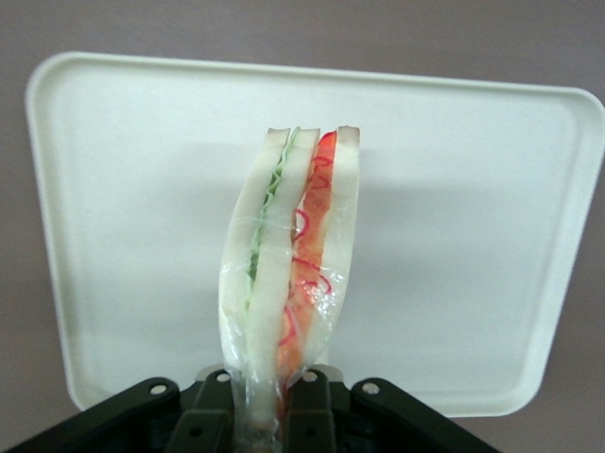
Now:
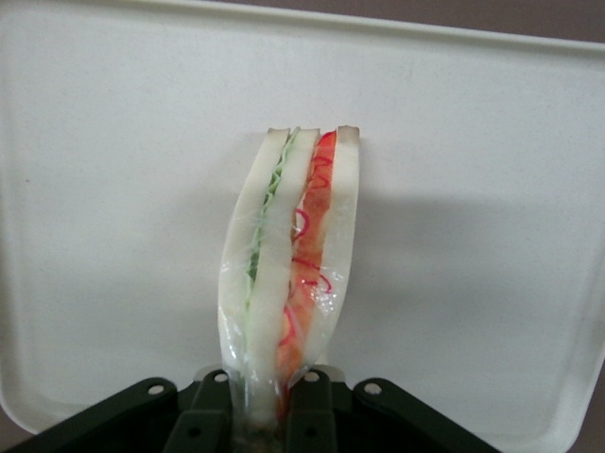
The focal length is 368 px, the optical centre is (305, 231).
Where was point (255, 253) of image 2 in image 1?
moved
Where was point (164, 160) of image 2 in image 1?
[206, 189]
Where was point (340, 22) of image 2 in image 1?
[347, 74]
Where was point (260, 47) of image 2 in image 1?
[283, 96]
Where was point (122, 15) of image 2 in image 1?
[170, 74]
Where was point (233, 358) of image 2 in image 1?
moved
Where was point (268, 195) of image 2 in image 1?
moved
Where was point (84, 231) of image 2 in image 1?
[140, 251]
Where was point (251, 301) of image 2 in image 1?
moved
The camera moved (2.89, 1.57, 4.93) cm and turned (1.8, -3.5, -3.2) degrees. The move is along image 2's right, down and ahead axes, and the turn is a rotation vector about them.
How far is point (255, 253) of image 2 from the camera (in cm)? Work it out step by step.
In image 1: it moved, so can't triangulate
Depth by eye ≈ 11.9 cm
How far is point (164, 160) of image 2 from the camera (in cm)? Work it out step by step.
In image 1: (206, 189)
Lens distortion: small
With the camera's turn undone = (206, 189) rotated by (-1.8, 3.5, 3.2) degrees = (232, 196)
Disparity in x = 232 − 164 = 68 px
Pixels from centre = 232 − 305 = -73 px
Depth = (focal length × move right − pixels from centre × move ahead) ÷ disparity = (368 × 2.89 − (-73) × 4.93) ÷ 68 = (1063.52 − (-359.89)) ÷ 68 = 1423.41 ÷ 68 = 20.9 cm
